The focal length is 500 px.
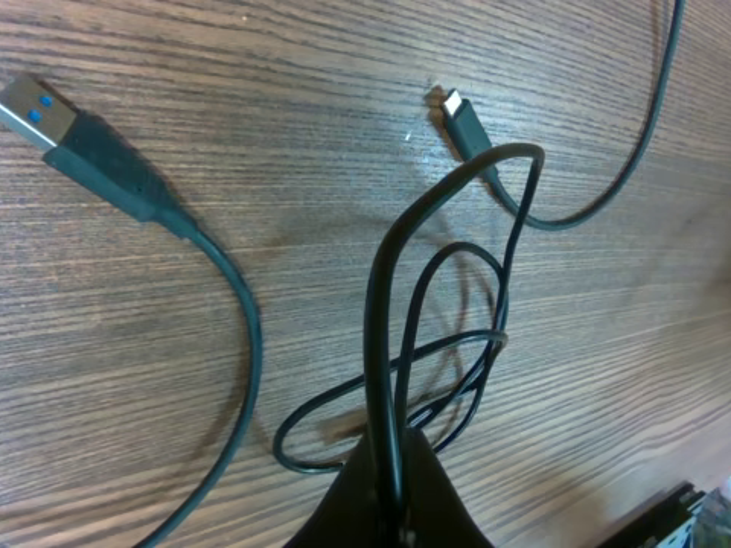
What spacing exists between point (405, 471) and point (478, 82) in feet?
0.495

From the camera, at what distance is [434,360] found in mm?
220

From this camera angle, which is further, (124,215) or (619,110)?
(619,110)

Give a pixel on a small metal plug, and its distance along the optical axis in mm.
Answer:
[456, 117], 171 mm

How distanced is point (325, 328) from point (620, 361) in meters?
0.238

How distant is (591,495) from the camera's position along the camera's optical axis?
0.380 m

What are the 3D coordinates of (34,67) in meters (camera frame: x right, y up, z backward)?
(-0.074, 0.046, -0.115)

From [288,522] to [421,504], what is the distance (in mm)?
168

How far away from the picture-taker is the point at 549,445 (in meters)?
0.309

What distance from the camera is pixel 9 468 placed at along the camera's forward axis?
0.142 metres

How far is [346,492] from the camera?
6.6 centimetres

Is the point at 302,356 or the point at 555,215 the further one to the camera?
the point at 555,215

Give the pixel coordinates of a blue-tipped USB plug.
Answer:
(43, 113)

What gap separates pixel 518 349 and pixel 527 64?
13.8 centimetres

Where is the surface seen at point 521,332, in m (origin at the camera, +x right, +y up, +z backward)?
(0.080, -0.030, -0.249)

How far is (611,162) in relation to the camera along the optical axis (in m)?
0.240

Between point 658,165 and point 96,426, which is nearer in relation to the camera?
point 96,426

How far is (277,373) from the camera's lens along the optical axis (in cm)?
17.8

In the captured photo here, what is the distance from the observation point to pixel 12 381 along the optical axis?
0.442ft
